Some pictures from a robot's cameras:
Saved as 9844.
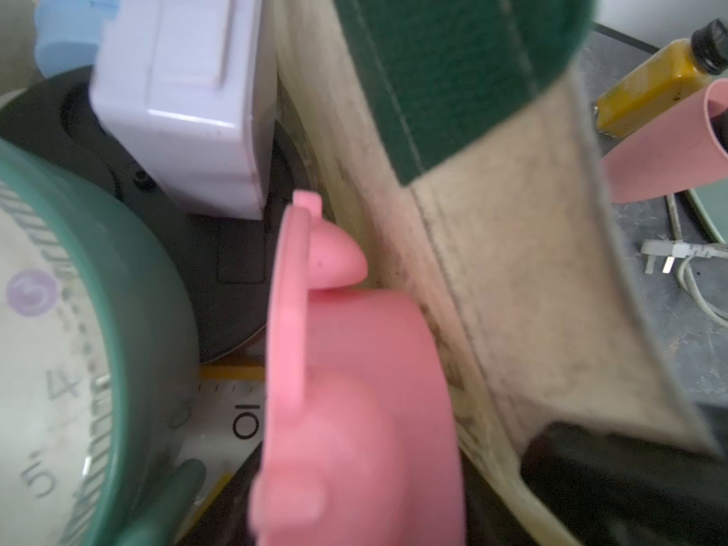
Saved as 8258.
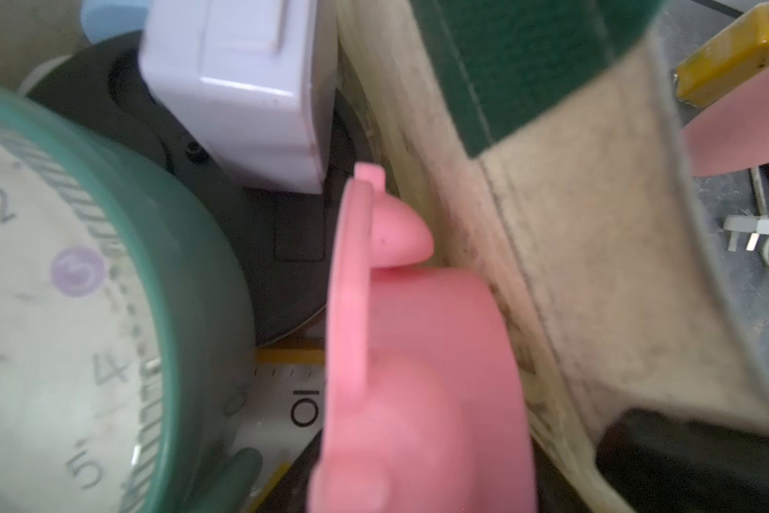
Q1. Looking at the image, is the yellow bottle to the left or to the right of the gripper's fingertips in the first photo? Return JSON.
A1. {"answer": "right"}

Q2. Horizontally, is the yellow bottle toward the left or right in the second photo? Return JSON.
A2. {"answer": "right"}

